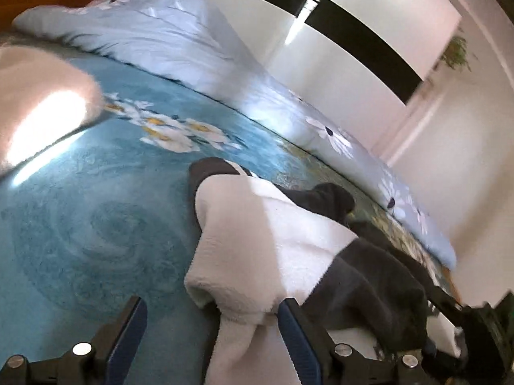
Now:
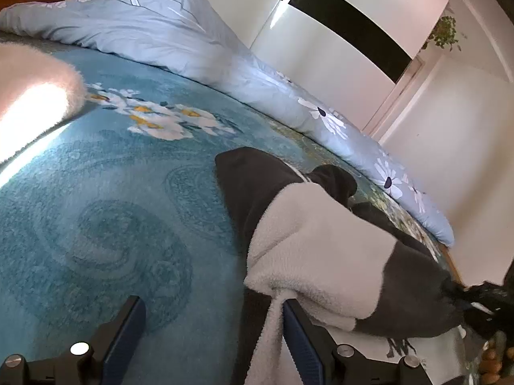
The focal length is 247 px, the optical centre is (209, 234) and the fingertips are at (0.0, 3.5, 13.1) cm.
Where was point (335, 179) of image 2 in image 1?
[334, 196]
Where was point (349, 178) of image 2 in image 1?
[346, 196]
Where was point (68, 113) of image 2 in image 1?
[86, 120]
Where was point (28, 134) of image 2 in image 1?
[48, 137]
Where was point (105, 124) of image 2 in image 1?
[119, 133]
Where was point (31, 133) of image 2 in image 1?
[51, 137]
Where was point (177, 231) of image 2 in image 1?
[179, 234]
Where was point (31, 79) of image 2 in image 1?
[52, 85]
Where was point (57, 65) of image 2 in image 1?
[77, 72]
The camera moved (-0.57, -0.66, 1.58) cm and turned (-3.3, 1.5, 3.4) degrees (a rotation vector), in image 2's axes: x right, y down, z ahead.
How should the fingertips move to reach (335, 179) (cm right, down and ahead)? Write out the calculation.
In image 1: (334, 196)
Lens distortion: too large to triangulate
Depth by eye ~ 26.3 cm
Right of the camera ~ 15.1 cm
Down from the camera ~ -6.6 cm
Offset = (right, down, depth) - fingertips = (15.1, -6.6, 26.3) - (0.0, 3.5, 13.1) = (15.1, -10.1, 13.2) cm
Would the fingertips close on that exact spot? no
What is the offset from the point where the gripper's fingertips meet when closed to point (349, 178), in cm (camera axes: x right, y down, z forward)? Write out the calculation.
In image 1: (346, 196)
Lens distortion: too large to triangulate
Depth by eye ~ 26.6 cm
Right of the camera ~ 17.4 cm
Down from the camera ~ -6.9 cm
Offset = (right, down, depth) - fingertips = (17.4, -6.9, 26.6) - (0.0, 3.5, 13.1) = (17.4, -10.4, 13.5) cm
Would the fingertips close on that exact spot? no
